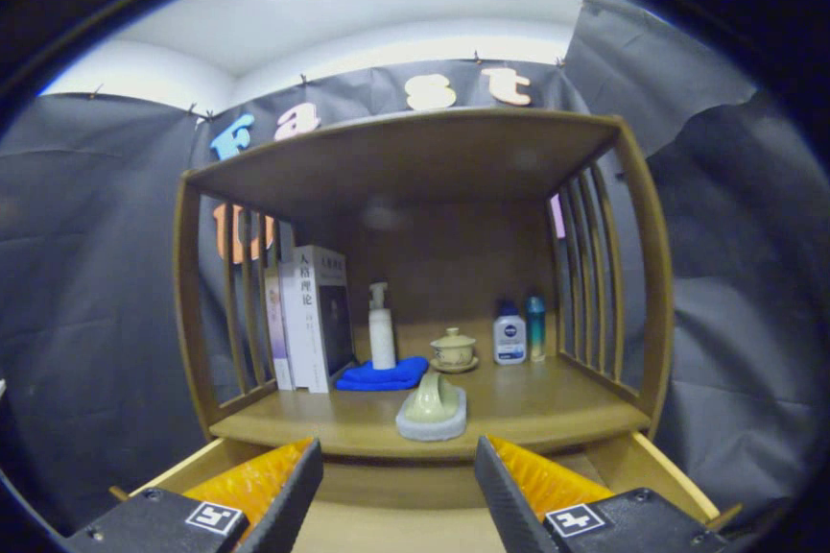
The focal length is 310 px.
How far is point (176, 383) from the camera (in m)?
0.939
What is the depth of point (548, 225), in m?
0.544
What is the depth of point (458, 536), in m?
0.249
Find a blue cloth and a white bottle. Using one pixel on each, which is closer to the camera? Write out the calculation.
Blue cloth: at (362, 379), depth: about 48.6 cm
White bottle: at (379, 314), depth: about 57.6 cm
Compare the depths: 48.6 < 57.6
Closer: blue cloth
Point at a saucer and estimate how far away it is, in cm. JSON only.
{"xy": [434, 362], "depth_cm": 57.8}
